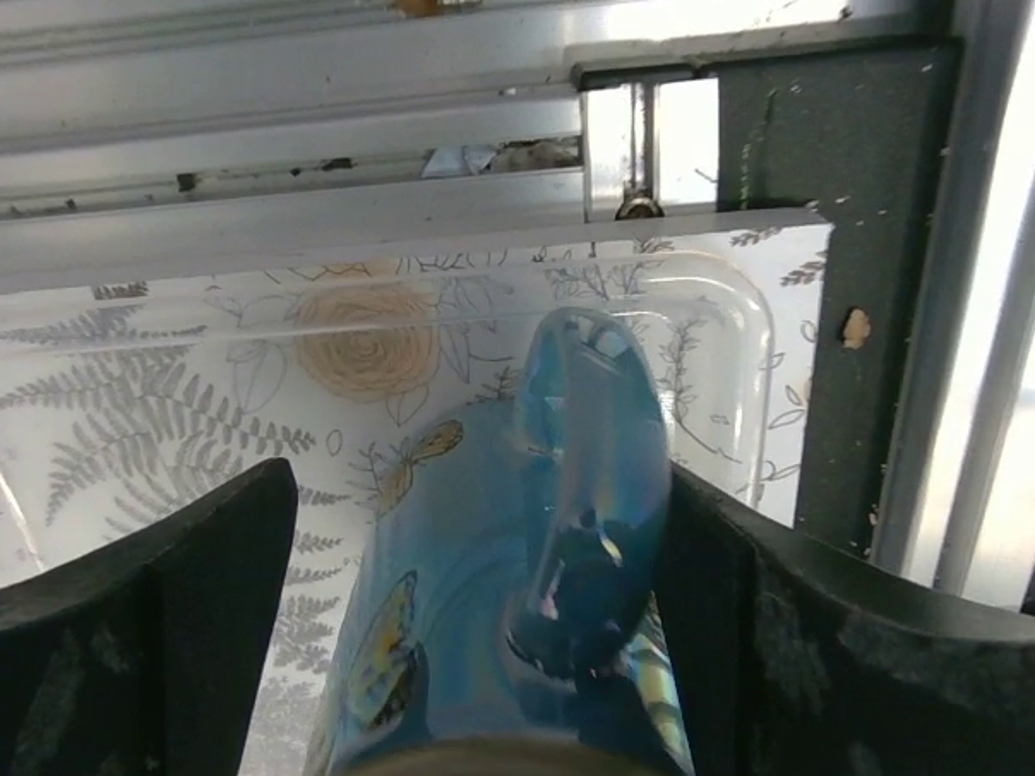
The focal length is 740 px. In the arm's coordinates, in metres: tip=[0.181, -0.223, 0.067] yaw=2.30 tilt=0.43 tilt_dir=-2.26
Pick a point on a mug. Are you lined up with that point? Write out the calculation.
Mug: pixel (501, 679)
Spot straight below the gripper: (484, 350)
Gap right in the picture ~ 0.009 m
Gap up in the picture ~ -0.016 m
Picture right, in the arm's axes = (cos(yaw), sin(yaw)) = (cos(2.30), sin(2.30)) = (-0.666, 0.746)
Picture up, in the arm's axes = (-sin(yaw), cos(yaw)) = (-0.746, -0.666)
Move = gap right * picture right + gap up * picture up = 0.009 * (-0.666, 0.746) + (-0.016) * (-0.746, -0.666) = (0.006, 0.017) m
New position = tip + move = (0.181, -0.223) + (0.006, 0.017) = (0.187, -0.206) m
Length of the move = sqrt(0.006**2 + 0.017**2) = 0.018 m
Lined up (within 0.02 m)? 0.018 < 0.02, so yes
